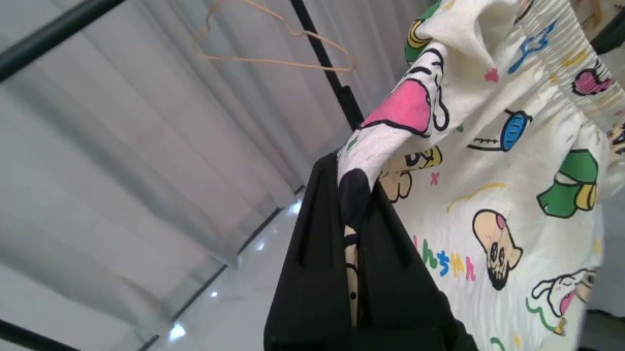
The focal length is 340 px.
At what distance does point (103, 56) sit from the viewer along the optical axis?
852 millimetres

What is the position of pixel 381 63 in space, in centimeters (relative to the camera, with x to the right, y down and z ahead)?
(30.0, -48.5, 146.3)

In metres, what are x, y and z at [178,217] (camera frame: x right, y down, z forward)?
(-0.468, 0.147, 1.173)

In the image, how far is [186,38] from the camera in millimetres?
970

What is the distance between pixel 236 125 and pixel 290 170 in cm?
34.9

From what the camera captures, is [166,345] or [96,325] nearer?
[96,325]

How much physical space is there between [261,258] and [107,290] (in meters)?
0.573

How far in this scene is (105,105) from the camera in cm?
90.8

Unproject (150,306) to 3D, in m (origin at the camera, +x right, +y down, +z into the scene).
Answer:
(-0.583, 0.470, 1.204)

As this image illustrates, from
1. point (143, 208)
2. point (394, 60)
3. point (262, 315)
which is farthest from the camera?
point (394, 60)

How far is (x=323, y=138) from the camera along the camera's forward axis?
145.2 centimetres

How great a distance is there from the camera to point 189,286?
4.269ft

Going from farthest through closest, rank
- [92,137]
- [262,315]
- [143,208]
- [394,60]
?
[394,60], [262,315], [143,208], [92,137]

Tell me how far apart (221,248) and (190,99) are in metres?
0.621

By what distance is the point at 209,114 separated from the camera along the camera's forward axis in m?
1.111

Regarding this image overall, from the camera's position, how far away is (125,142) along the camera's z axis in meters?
0.974

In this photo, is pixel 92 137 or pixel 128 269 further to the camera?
pixel 128 269

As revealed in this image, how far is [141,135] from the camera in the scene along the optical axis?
1.000 m

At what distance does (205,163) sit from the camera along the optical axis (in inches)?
46.64

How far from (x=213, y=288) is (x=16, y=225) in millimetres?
745

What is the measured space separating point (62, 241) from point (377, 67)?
1.294 m

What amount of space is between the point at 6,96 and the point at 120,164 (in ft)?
0.979

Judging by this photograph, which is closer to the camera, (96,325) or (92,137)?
(92,137)
